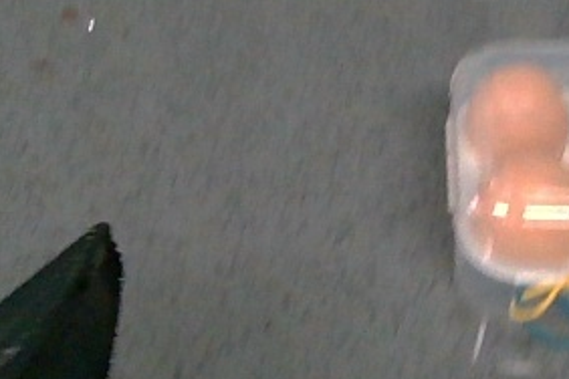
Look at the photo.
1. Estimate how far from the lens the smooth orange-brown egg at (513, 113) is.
0.313 m
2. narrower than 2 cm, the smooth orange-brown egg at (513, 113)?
nope
